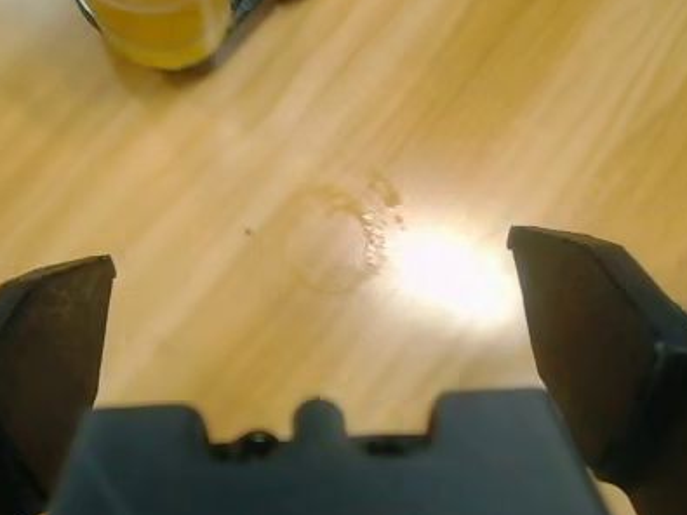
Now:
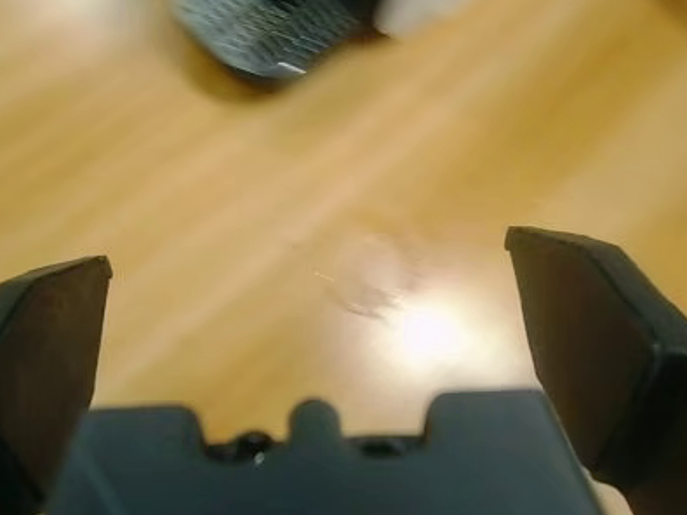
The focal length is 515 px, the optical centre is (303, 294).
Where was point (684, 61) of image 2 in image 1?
out of view
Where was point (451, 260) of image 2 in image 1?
[412, 219]
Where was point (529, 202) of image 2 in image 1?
[483, 146]
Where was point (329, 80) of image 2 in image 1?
[258, 46]
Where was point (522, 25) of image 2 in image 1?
out of view
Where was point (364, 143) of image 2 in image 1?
[306, 112]
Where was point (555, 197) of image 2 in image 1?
[508, 135]
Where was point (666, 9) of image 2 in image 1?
out of view
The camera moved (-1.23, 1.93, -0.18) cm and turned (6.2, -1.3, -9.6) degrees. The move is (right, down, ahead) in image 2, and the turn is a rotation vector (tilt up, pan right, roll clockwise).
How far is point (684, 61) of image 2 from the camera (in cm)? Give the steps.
Same point in image 1: out of view, so can't triangulate
Depth: about 34.0 cm
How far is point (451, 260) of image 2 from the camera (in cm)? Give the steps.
Same point in image 1: (412, 219)
Lens distortion: small
Corrected for the turn = (412, 219) rotated by (-6.2, 1.3, 9.6) degrees = (430, 295)
Parallax in y = 295 - 260 = 35 px
Pixels from centre = 295 - 294 = 1 px
Depth = (focal length * move down - pixels from centre * move ahead) / parallax = (515 * 1.93 - 1 * (-0.18)) / 35 = (993.95 - (-0.18)) / 35 = 994.13 / 35 = 28.4 cm
